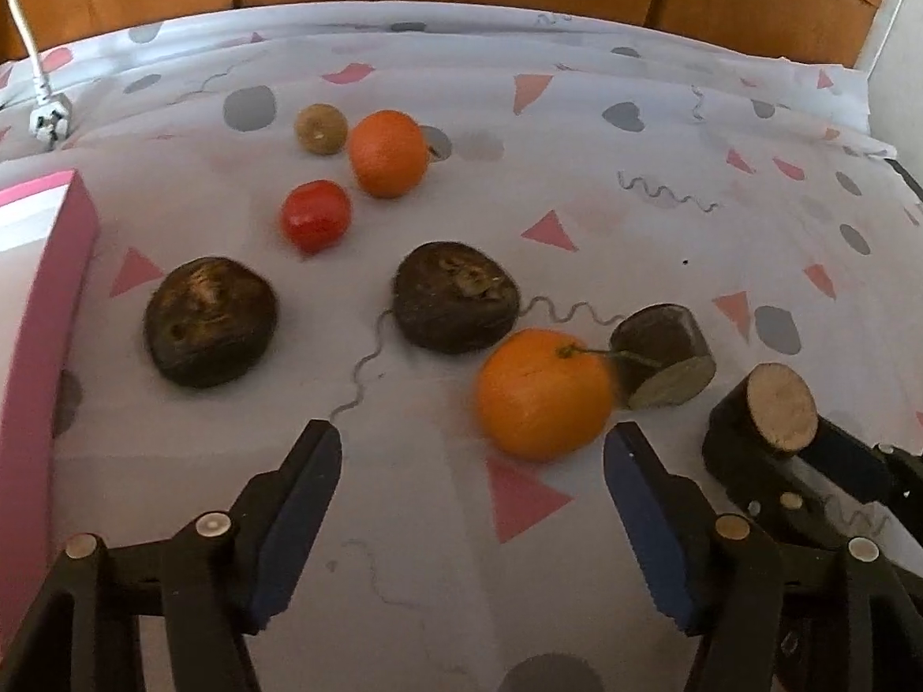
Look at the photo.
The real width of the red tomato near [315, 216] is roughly 1.1 inches.
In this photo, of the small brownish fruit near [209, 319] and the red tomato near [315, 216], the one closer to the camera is the small brownish fruit.
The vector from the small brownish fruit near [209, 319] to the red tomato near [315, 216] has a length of 2.4 inches.
